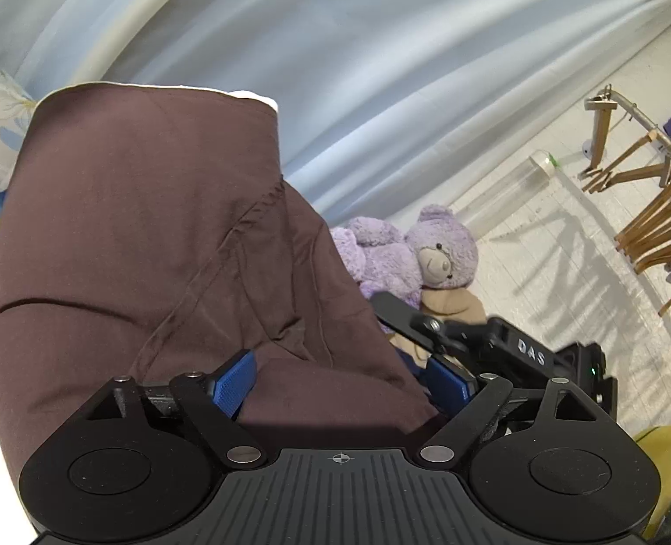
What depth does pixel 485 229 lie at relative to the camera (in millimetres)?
780

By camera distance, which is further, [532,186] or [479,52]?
[532,186]

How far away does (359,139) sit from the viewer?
61.5cm

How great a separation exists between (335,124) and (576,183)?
66.8 centimetres

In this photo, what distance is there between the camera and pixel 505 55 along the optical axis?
0.536m

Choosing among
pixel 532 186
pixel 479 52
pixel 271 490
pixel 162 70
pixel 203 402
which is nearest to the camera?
pixel 271 490

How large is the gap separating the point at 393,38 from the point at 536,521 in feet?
2.044

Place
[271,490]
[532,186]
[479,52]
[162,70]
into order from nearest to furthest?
[271,490] → [162,70] → [479,52] → [532,186]

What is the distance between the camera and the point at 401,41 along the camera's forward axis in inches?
18.35

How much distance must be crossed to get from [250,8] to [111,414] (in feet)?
1.646

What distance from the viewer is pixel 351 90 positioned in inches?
20.54

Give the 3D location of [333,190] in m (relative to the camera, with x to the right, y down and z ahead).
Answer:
(-0.005, -0.178, 0.698)

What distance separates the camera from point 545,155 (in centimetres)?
67.1

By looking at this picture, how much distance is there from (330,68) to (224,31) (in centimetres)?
19.3

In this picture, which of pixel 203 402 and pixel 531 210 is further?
pixel 531 210

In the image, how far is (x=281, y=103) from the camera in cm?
49.9

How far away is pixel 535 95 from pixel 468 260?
20.18 inches

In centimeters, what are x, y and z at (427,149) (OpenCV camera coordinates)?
(21.2, -28.5, 69.6)

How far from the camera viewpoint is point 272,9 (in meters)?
0.356

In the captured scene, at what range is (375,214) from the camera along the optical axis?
0.818 metres

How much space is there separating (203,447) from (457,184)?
0.891 meters

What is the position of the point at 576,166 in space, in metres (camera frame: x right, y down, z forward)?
(0.669, -0.303, 0.693)

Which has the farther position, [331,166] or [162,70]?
[331,166]
